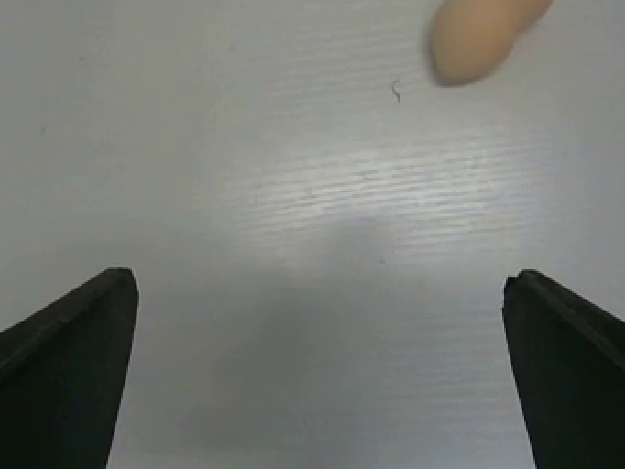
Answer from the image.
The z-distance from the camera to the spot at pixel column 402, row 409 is 0.303 m.
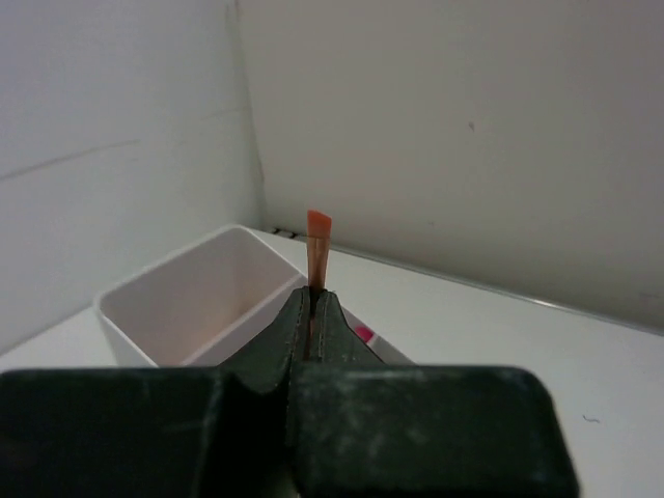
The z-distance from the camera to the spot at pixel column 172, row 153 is 0.453 m.
